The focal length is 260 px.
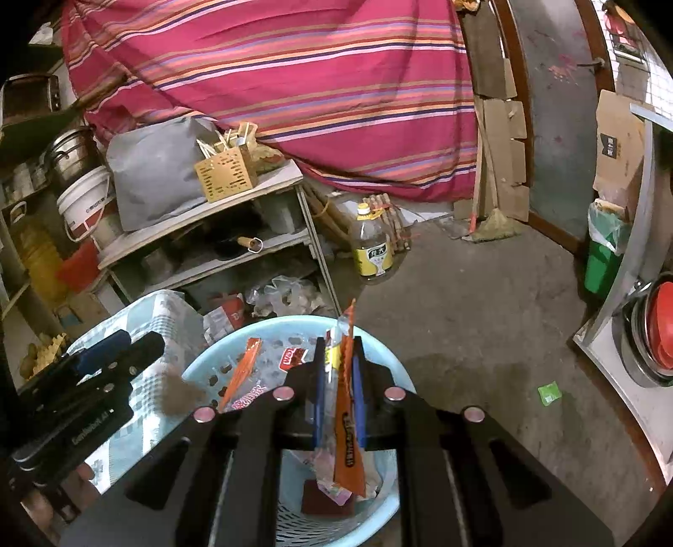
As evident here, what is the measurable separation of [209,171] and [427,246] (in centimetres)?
101.4

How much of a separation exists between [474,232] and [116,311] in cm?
160.5

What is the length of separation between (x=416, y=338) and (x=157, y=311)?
2.468ft

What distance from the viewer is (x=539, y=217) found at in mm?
1060

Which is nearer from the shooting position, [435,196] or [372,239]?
[372,239]

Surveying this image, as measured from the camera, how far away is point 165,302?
421mm

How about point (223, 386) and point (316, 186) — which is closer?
point (223, 386)

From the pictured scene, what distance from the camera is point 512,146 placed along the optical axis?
1018 mm

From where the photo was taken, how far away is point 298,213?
76.7 centimetres

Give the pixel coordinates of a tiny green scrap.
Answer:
(550, 394)

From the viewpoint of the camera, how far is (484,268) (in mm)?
1008

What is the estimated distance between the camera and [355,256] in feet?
3.413

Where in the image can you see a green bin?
[604,261]

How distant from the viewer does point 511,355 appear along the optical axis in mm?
663

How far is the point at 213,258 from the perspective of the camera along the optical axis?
2.694 feet

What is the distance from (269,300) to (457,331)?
0.678 metres

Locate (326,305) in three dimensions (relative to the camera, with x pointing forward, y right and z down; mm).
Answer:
(1006, -44, 115)

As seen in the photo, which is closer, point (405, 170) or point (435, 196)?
point (405, 170)

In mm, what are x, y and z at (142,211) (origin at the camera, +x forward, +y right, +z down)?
(717, -704, -233)
